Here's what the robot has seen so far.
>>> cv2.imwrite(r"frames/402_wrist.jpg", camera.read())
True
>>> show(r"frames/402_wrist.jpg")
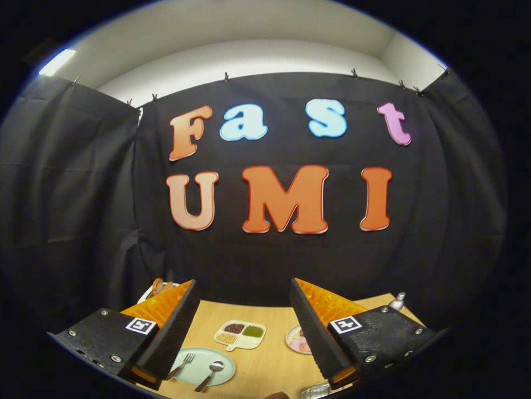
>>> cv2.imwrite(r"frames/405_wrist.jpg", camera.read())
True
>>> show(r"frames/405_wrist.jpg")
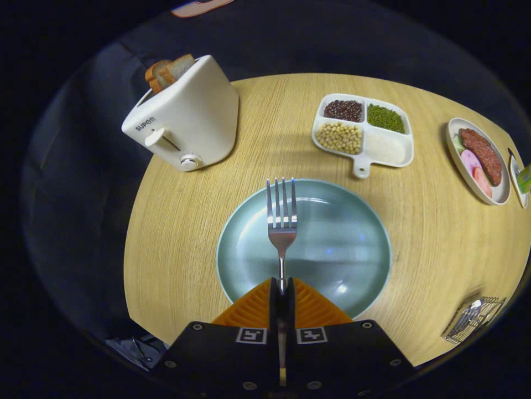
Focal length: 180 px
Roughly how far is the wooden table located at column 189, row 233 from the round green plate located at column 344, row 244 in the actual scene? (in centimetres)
approximately 23.6 cm
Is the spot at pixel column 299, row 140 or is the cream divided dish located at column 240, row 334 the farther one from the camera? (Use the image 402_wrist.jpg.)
the spot at pixel column 299, row 140
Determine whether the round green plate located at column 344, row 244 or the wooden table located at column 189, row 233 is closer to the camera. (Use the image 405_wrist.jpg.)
the round green plate
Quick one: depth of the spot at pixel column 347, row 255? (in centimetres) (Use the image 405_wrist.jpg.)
approximately 18.9 cm
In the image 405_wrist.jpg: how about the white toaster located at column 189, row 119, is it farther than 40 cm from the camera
no
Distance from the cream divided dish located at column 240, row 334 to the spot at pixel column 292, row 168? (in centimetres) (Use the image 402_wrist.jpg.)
approximately 76.0 cm
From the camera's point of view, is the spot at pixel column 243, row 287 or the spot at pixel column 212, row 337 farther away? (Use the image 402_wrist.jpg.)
the spot at pixel column 243, row 287
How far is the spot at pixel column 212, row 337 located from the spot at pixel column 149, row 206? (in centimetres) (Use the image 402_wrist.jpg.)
approximately 85.3 cm
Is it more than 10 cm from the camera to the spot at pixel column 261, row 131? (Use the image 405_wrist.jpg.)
yes
